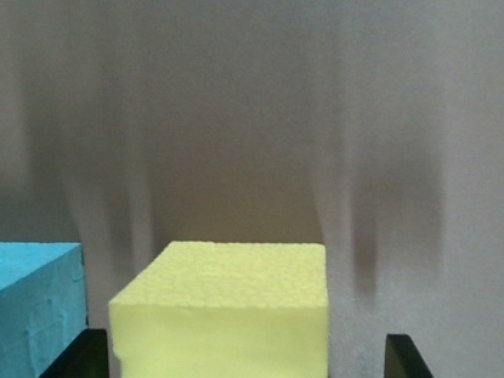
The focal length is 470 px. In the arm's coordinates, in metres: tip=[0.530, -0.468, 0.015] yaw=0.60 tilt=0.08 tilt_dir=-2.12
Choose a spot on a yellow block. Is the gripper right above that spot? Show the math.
Yellow block: pixel (217, 357)
Where the gripper would land: (247, 358)
Error right in the picture ~ -0.001 m
Error up in the picture ~ 0.023 m
Picture right, in the arm's axes = (cos(yaw), sin(yaw)) = (cos(0.60), sin(0.60)) = (0.825, 0.565)
Picture up, in the arm's axes = (-sin(yaw), cos(yaw)) = (-0.565, 0.825)
Move = error right * picture right + error up * picture up = -0.001 * (0.825, 0.565) + 0.023 * (-0.565, 0.825) = (-0.014, 0.018) m
Target = tip + move = (0.530, -0.468) + (-0.014, 0.018) = (0.516, -0.450) m
Length of the move = sqrt((-0.014)**2 + 0.018**2) = 0.023 m
Lined up (within 0.02 m)? 0.023 >= 0.02, so no
